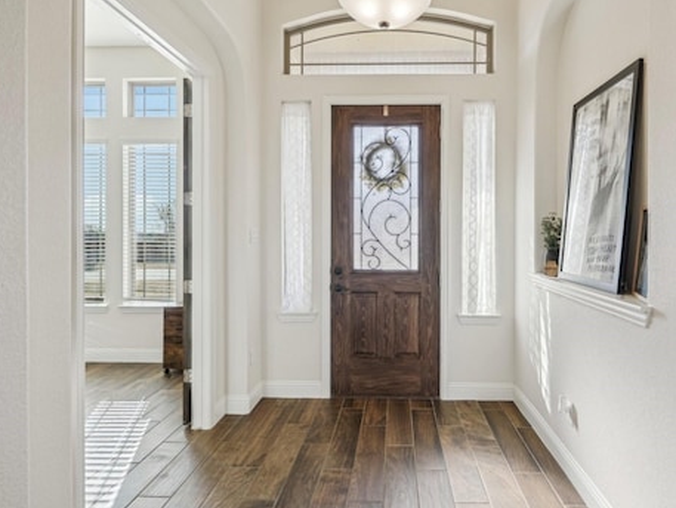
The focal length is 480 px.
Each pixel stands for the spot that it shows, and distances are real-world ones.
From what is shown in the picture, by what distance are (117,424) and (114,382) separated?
3.88 feet

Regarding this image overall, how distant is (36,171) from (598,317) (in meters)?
2.26

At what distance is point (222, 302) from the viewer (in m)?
3.47

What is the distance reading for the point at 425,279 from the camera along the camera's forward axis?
12.4 ft

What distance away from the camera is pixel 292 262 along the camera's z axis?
3.93 meters

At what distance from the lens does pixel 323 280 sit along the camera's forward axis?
3.87m

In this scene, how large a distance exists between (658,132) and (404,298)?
243 cm

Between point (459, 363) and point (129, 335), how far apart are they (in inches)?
138

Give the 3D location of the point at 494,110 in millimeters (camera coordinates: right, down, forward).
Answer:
(1245, -1134, 3688)

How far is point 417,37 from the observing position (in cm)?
387

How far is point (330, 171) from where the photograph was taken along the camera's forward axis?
3.85 m

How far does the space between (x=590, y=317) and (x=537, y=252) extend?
1.03 m

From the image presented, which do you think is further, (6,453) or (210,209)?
(210,209)

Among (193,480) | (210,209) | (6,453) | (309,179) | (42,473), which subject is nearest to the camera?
(6,453)

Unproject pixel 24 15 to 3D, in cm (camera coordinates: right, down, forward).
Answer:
(-81, -62, 133)

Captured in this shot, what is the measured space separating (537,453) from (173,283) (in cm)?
394

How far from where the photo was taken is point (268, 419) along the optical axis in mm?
3431

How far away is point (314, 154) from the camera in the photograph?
12.7 feet

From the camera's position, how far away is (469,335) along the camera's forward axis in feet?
12.2

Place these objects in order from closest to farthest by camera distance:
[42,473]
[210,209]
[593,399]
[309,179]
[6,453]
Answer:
[6,453]
[42,473]
[593,399]
[210,209]
[309,179]

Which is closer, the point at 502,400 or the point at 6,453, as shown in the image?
the point at 6,453

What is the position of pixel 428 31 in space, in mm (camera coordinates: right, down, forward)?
(748, -1818, 3877)
